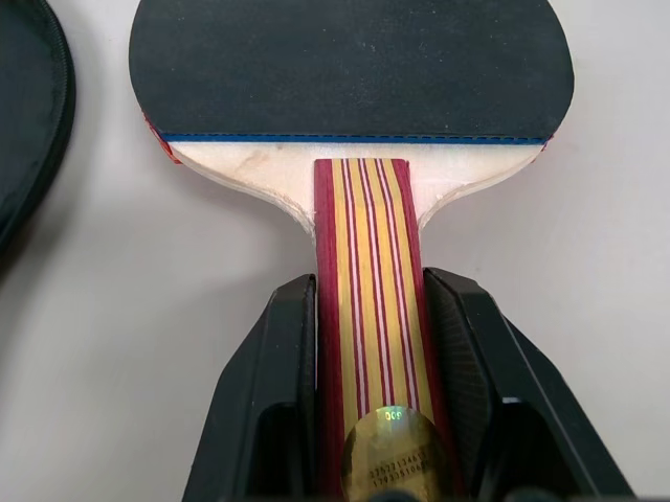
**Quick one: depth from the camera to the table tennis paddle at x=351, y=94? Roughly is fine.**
Around 12 centimetres.

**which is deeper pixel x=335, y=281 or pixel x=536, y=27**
Pixel x=536, y=27.

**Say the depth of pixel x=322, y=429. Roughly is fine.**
Around 7 centimetres.

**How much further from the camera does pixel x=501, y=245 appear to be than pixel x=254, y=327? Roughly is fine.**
Around 7 centimetres.

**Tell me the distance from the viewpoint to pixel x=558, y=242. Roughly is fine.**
Around 14 centimetres.

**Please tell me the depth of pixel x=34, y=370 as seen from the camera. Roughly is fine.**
Around 12 centimetres.

